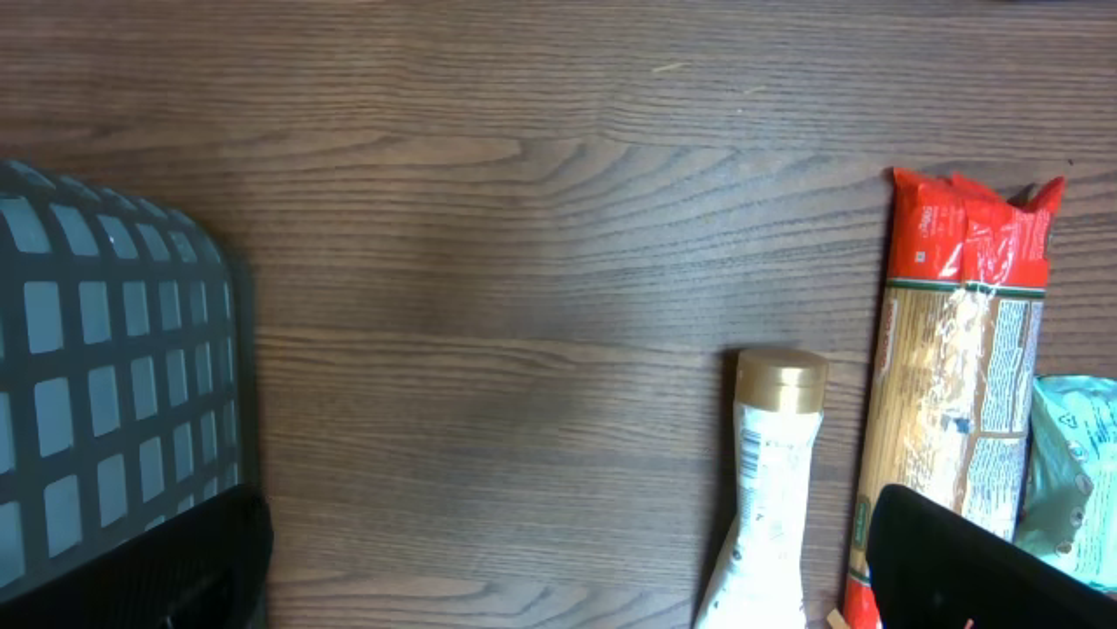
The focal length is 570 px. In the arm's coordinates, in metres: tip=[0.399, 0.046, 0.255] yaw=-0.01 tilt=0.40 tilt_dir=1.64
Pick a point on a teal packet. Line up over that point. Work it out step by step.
Teal packet: pixel (1069, 521)
Spot straight below the gripper: (573, 343)
Offset right in the image ≈ 0.286 m
Offset up in the image ≈ -0.095 m
Image right, in the arm's axes = (cos(yaw), sin(yaw)) = (cos(-0.01), sin(-0.01)) = (1.000, -0.010)
Image up, in the arm's axes = (-sin(yaw), cos(yaw)) = (0.010, 1.000)
Move = offset right · image right + offset up · image up = 0.286 · (1.000, -0.010) + (-0.095) · (0.010, 1.000) = (0.285, -0.098) m
Target = tip + move = (0.399, 0.046) + (0.285, -0.098) = (0.684, -0.052) m
Length of the move = √(0.285² + (-0.098)²) = 0.301 m
Lined up already (within 0.02 m)? 0.301 ≥ 0.02, so no
